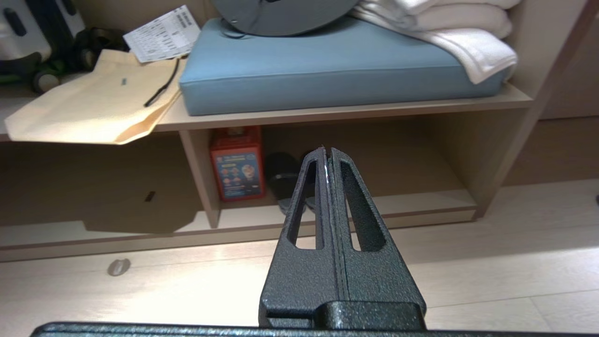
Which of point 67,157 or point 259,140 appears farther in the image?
point 67,157

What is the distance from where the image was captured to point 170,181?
101.6 cm

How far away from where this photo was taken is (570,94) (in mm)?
1301

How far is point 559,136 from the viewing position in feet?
4.214

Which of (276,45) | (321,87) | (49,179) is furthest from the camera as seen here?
(49,179)

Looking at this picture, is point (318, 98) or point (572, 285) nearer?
point (318, 98)

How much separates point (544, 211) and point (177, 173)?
123.2cm

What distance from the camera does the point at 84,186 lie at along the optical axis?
1.004 metres

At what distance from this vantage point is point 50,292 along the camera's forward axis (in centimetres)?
80.6

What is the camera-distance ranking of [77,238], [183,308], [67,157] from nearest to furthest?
1. [183,308]
2. [77,238]
3. [67,157]

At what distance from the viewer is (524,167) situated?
114.8 cm

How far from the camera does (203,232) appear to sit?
87.4 cm

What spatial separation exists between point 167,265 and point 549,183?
1315 mm

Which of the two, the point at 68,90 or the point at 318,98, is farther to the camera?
the point at 68,90

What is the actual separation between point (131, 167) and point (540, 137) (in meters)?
1.634

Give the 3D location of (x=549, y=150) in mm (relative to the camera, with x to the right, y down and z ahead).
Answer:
(1004, -82, 1219)

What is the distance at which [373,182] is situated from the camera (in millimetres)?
998

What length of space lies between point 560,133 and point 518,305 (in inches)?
36.55

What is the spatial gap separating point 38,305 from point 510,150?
50.96 inches

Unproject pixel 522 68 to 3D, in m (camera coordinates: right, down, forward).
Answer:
(0.527, -0.243, 0.717)

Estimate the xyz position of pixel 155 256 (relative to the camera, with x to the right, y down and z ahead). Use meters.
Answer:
(-0.428, 0.253, 0.888)

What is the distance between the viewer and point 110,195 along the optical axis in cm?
97.4

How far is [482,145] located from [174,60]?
93.4 centimetres
